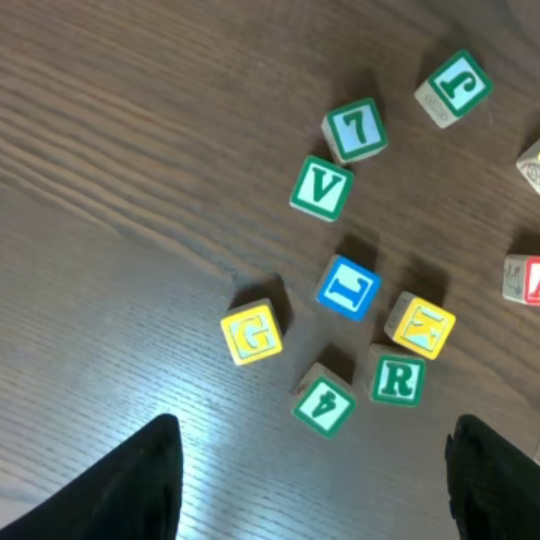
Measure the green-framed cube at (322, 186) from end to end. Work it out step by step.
Actual size ≈ 3.2 cm
Edge pixels: (311, 213), (332, 163)
Size in pixels = √((332 − 311)² + (213 − 163)²) = 54 px
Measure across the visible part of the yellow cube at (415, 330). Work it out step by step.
Actual size ≈ 2.9 cm
Edge pixels: (408, 346), (429, 303)
Size in pixels = √((429 − 408)² + (346 − 303)²) = 48 px
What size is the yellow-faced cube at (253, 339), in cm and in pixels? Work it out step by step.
Actual size ≈ 3.3 cm
Edge pixels: (243, 306), (260, 358)
Size in pixels = √((260 − 243)² + (358 − 306)²) = 55 px
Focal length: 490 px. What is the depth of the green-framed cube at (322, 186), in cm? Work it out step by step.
Distance from the camera = focal length × actual size ÷ size in pixels = 490 × 3.2 ÷ 54 = 29.0 cm
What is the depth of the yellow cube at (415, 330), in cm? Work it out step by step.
Distance from the camera = focal length × actual size ÷ size in pixels = 490 × 2.9 ÷ 48 = 29.6 cm
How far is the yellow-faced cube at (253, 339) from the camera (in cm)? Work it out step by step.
Distance from the camera = focal length × actual size ÷ size in pixels = 490 × 3.3 ÷ 55 = 29.4 cm
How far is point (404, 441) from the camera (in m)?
0.332
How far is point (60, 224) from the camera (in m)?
0.308
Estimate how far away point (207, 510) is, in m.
0.329
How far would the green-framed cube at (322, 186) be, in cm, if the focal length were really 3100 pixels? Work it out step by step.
Distance from the camera = focal length × actual size ÷ size in pixels = 3100 × 3.2 ÷ 54 = 183.7 cm
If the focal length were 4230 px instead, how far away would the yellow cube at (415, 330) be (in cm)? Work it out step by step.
Distance from the camera = focal length × actual size ÷ size in pixels = 4230 × 2.9 ÷ 48 = 255.6 cm
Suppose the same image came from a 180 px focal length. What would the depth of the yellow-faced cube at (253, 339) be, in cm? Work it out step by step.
Distance from the camera = focal length × actual size ÷ size in pixels = 180 × 3.3 ÷ 55 = 10.8 cm
